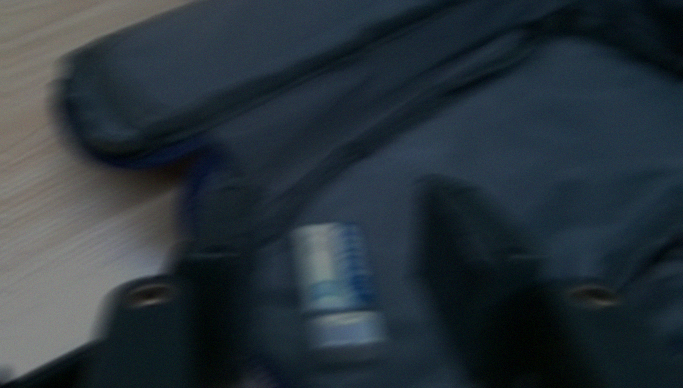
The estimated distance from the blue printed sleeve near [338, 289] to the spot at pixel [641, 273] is 95 millimetres.
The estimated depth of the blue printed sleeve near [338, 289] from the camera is 141 millimetres.
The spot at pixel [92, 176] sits 178 millimetres from the camera.
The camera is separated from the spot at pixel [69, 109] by 160 millimetres.
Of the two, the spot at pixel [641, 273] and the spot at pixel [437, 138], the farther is the spot at pixel [437, 138].
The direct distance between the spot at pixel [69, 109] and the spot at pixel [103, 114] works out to 14 millimetres.
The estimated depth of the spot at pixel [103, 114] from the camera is 158 millimetres.
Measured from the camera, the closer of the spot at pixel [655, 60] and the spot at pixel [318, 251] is the spot at pixel [318, 251].
